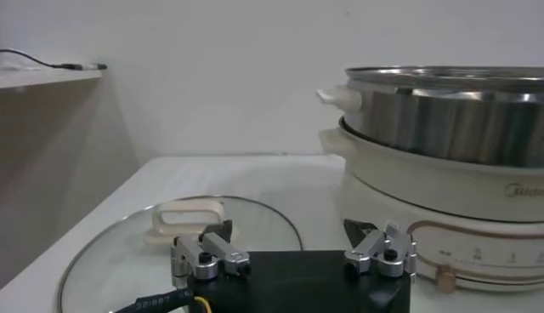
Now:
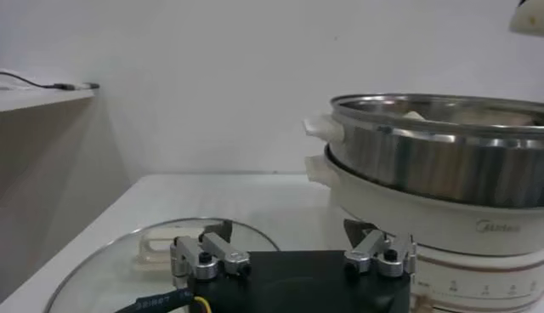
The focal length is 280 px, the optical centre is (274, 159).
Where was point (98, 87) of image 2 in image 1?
[105, 68]
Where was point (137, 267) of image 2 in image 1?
[150, 240]
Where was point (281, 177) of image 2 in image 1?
[292, 157]
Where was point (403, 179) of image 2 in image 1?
[423, 143]
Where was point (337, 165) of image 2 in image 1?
[354, 134]
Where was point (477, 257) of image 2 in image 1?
[503, 223]
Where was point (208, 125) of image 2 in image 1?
[217, 105]
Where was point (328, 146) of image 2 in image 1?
[343, 119]
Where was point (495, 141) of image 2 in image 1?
[526, 96]
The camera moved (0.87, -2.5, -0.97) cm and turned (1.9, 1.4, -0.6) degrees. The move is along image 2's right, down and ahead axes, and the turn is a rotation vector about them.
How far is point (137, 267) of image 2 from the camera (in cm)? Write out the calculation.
Same point in image 1: (150, 240)
Lens distortion: small
With the camera's turn undone = (150, 240) rotated by (-1.9, -1.4, 0.6) degrees = (139, 250)
Disparity in y = 250 − 267 = -17 px
Pixels from centre = 250 − 159 = 91 px
Depth = (focal length × move down − pixels from centre × move ahead) ÷ disparity = (280 × (-2.5) − 91 × (-0.97)) ÷ (-17) = (-700 − (-88.27)) ÷ (-17) = -611.73 ÷ (-17) = 36.0 cm
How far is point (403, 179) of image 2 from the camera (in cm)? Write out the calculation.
Same point in image 1: (423, 143)
Lens distortion: small
With the camera's turn undone = (423, 143) rotated by (-1.9, -1.4, 0.6) degrees = (414, 154)
Disparity in y = 154 − 179 = -25 px
Pixels from centre = 154 − 159 = -5 px
Depth = (focal length × move down − pixels from centre × move ahead) ÷ disparity = (280 × (-2.5) − (-5) × (-0.97)) ÷ (-25) = (-700 − 4.85) ÷ (-25) = -704.85 ÷ (-25) = 28.2 cm
